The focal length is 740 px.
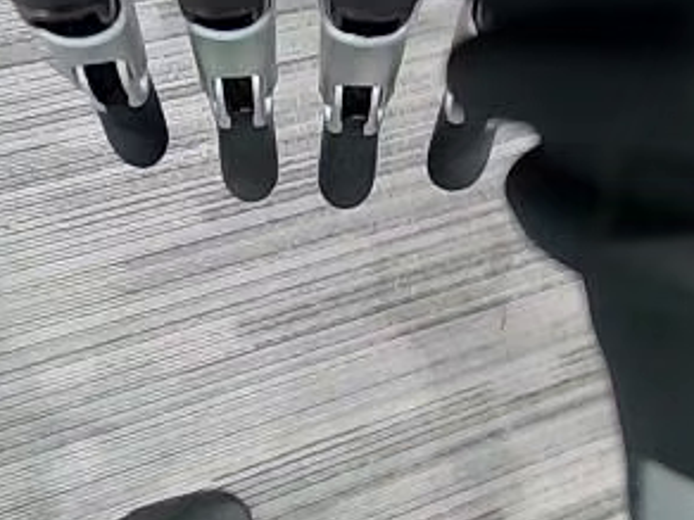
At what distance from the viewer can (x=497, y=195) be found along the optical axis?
0.670 meters

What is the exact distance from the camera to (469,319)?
0.645m

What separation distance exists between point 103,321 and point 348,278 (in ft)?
0.651

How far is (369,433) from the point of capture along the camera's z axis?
0.604 m

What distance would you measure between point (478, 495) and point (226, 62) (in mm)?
537

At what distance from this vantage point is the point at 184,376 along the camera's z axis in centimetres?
57.2

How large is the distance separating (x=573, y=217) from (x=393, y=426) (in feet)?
1.865

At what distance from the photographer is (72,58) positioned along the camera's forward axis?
13.6 cm

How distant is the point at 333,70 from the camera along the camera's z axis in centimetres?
16.0

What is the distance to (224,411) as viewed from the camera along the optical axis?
1.887ft

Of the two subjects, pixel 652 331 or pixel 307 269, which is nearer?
pixel 652 331

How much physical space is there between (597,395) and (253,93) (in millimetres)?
576

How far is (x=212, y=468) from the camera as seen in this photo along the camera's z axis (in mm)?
566

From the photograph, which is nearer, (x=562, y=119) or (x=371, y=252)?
(x=562, y=119)

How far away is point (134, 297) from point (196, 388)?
0.280ft

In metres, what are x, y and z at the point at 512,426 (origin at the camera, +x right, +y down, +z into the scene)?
(0.141, 0.143, 0.640)

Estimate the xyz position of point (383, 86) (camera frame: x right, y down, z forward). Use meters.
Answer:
(0.008, -0.038, 0.167)

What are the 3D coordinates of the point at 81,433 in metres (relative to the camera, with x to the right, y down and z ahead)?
(-0.199, 0.131, 0.548)

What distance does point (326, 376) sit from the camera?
0.601 m

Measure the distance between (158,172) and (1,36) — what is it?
16.1cm
